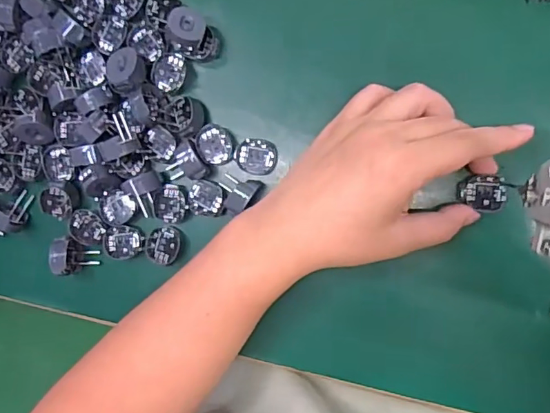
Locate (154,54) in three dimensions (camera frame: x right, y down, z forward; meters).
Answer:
(-0.087, -0.109, 0.349)

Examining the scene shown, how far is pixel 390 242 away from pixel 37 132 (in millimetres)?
266

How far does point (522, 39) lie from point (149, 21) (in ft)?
0.84

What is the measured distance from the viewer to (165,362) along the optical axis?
315 mm

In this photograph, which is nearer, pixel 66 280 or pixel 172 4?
pixel 172 4

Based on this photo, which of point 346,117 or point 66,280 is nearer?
point 346,117

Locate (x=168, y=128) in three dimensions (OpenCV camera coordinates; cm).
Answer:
(-7.6, -5.6, 34.8)

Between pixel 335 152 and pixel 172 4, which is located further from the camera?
pixel 172 4

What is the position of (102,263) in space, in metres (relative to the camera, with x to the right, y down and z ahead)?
(-0.134, 0.044, 0.375)

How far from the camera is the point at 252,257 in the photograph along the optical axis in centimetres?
30.1

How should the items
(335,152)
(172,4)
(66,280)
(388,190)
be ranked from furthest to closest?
(66,280) → (172,4) → (335,152) → (388,190)

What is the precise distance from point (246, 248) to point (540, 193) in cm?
16.7

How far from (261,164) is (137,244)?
11.1cm

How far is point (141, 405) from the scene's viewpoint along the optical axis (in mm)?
315

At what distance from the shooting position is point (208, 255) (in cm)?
31.9

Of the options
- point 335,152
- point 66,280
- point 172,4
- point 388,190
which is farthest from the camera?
point 66,280

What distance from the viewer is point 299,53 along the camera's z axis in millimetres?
347

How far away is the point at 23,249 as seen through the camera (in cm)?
38.7

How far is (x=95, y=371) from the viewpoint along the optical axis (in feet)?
1.06

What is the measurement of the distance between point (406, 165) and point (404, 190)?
0.58 inches

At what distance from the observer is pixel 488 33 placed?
331 mm

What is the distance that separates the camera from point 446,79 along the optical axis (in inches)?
13.44

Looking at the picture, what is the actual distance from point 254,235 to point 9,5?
246 millimetres
